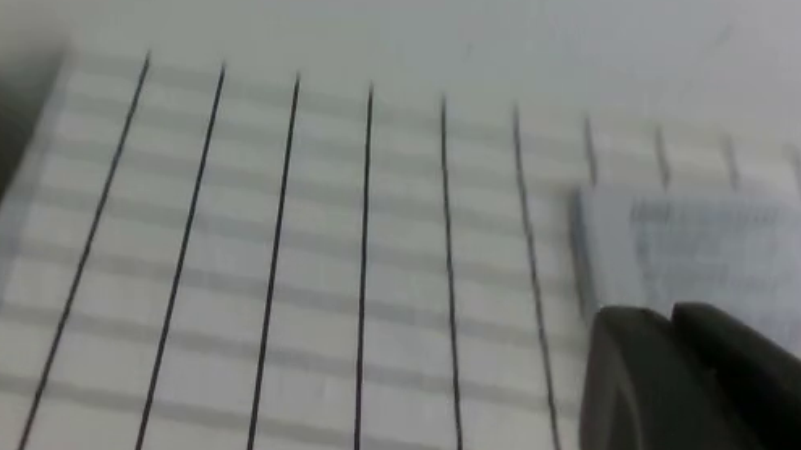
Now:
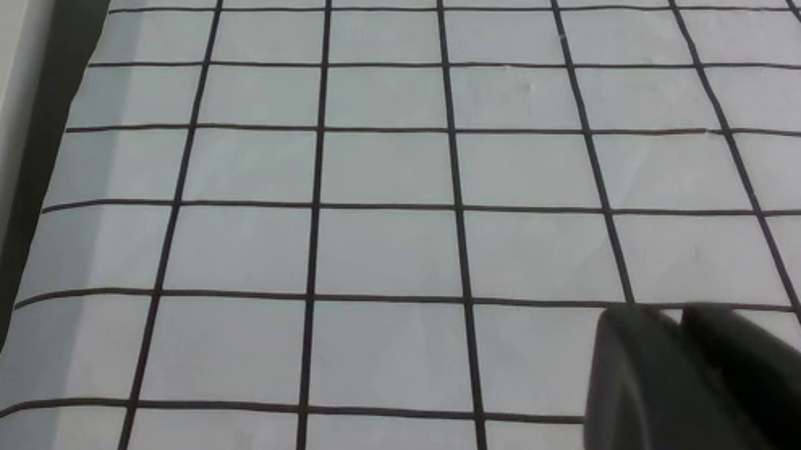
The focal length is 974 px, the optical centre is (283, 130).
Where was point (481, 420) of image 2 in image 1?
out of view
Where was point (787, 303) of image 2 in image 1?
out of view
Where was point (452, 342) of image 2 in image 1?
out of view
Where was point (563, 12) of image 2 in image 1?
[368, 320]
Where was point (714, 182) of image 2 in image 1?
out of view
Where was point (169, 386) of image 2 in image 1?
out of view
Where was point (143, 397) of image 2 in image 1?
out of view
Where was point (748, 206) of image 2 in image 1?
out of view
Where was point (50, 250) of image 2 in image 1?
out of view
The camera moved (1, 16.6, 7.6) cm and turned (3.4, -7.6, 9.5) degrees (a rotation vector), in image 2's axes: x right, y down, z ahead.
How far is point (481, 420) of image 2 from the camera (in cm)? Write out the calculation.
Same point in image 1: out of view, so can't triangulate
Depth ≈ 27.7 cm
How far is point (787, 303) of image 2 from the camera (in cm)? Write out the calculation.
Same point in image 1: out of view, so can't triangulate
Depth ≈ 29.9 cm
